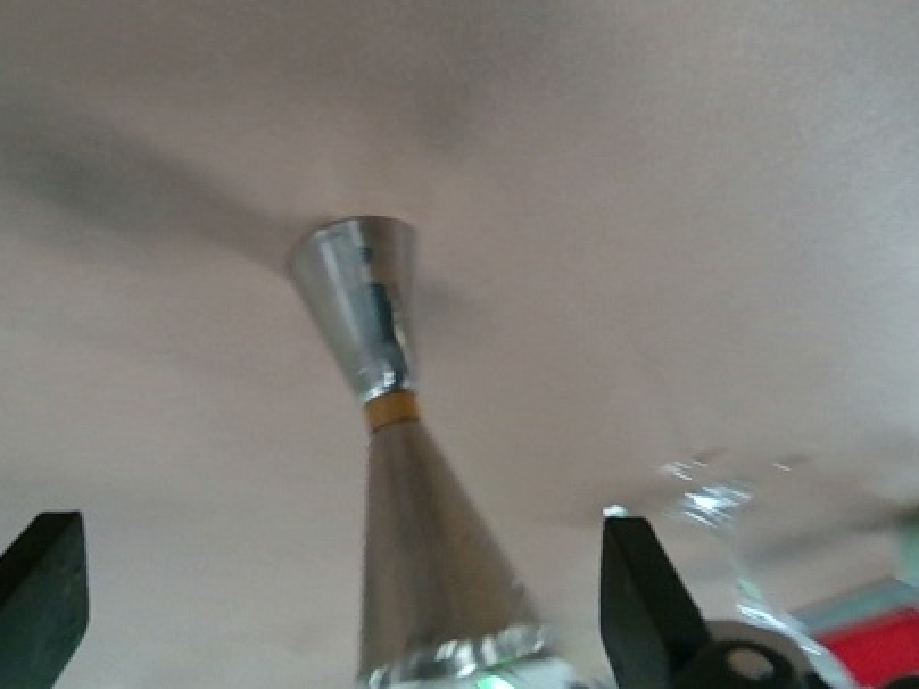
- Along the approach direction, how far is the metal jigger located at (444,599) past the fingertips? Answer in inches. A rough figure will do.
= 1
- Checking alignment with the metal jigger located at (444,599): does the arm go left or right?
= right
